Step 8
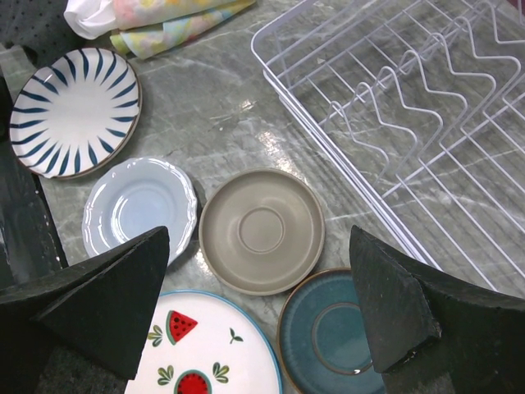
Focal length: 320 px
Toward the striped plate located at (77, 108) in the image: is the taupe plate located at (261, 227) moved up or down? up
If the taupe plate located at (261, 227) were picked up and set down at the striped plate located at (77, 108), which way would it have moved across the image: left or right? left
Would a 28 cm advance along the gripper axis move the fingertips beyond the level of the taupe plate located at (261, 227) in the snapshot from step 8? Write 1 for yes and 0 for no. 1
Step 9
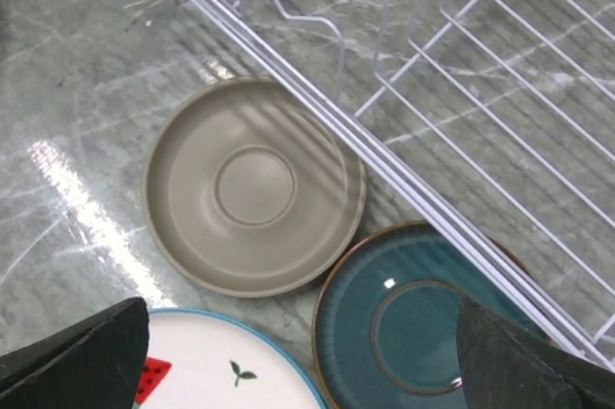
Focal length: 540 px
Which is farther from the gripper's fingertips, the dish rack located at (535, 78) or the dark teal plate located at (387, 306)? dish rack
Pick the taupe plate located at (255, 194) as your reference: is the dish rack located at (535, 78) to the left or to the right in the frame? right
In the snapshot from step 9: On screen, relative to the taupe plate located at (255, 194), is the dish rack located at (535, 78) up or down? up
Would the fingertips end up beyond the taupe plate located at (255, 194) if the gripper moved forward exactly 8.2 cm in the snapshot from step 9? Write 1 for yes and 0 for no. 0
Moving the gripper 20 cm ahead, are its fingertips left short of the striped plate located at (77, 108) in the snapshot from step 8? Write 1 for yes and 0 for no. 1
